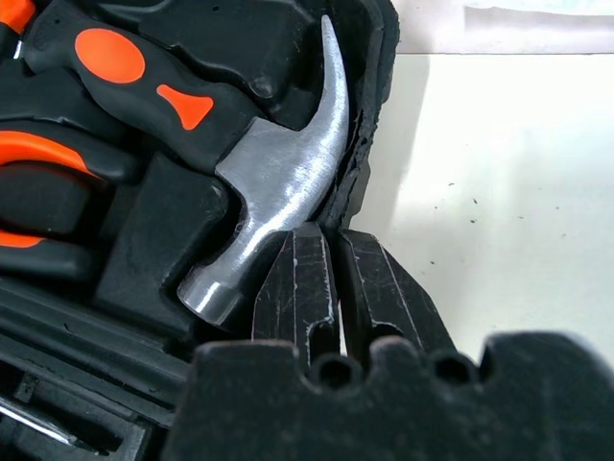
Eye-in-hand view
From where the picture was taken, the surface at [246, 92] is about 13.9 cm away.
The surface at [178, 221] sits 11.6 cm from the camera.
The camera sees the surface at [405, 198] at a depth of 13.7 cm.
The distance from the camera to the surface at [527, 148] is 13.5 cm.
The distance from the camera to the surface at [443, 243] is 13.5 cm.
